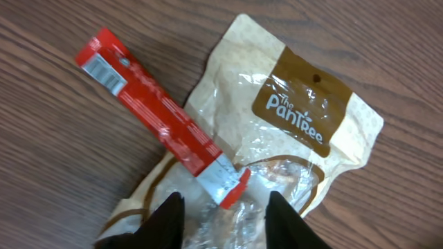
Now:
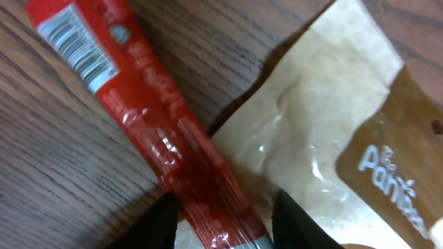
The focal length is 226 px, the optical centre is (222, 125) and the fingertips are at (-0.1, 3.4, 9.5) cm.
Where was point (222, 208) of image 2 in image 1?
[195, 144]
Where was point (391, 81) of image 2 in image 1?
[280, 57]
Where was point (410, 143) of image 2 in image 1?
[298, 90]
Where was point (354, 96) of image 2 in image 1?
[254, 68]
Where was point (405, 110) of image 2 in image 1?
[289, 71]
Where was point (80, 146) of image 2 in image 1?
[111, 129]
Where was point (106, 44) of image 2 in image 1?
[118, 69]
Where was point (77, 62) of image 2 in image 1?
[104, 80]
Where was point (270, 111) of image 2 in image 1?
[211, 87]
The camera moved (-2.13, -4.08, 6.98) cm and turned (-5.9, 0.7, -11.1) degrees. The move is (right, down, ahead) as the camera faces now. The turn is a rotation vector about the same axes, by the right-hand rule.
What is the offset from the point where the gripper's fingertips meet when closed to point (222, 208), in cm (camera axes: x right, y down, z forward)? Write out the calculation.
In image 1: (195, 144)
Lens distortion: small
With the camera's turn undone = (195, 144) rotated by (5.9, -0.7, 11.1) degrees = (191, 115)
Disparity in y = 115 - 208 = -93 px
Pixels from centre = 115 - 125 = -10 px
Depth = (focal length * move down - pixels from centre * move ahead) / disparity = (226 * (-4.08) - (-10) * 6.98) / (-93) = (-922.08 - (-69.8)) / (-93) = -852.28 / (-93) = 9.2 cm
Right of the camera = (x - centre x) * depth / focal length = (222 - 222) * 9.2 / 226 = 0.0 cm
Down from the camera = (y - centre y) * depth / focal length = (208 - 125) * 9.2 / 226 = 3.4 cm
Offset = (right, down, depth) - fingertips = (0.0, 3.4, 9.2) - (-0.1, 3.4, 9.5) = (0.1, 0.0, -0.3) cm
If I closed now, would that point be between the fingertips? yes
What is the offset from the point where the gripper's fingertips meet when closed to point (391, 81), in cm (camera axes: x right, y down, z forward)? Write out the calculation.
In image 1: (280, 57)
Lens distortion: small
With the camera's turn undone = (280, 57) rotated by (5.9, -0.7, 11.1) degrees = (294, 44)
Disparity in x = 294 - 391 = -97 px
Pixels from centre = 294 - 222 = 72 px
Depth = (focal length * move right - pixels from centre * move ahead) / disparity = (226 * (-2.13) - 72 * 6.98) / (-97) = (-481.38 - 502.56) / (-97) = -983.94 / (-97) = 10.1 cm
Right of the camera: about 7.7 cm
Down from the camera: about -2.0 cm
Offset = (right, down, depth) - fingertips = (7.7, -2.0, 10.1) - (-0.1, 3.4, 9.5) = (7.8, -5.4, 0.6) cm
If I closed now, would that point be between the fingertips? no
